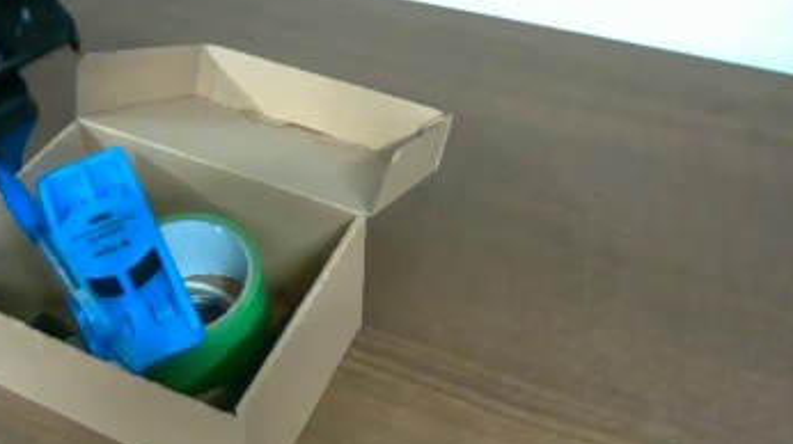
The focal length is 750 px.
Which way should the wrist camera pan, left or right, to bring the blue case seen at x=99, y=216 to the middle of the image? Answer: left
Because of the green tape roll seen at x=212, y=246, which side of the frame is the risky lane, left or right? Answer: left
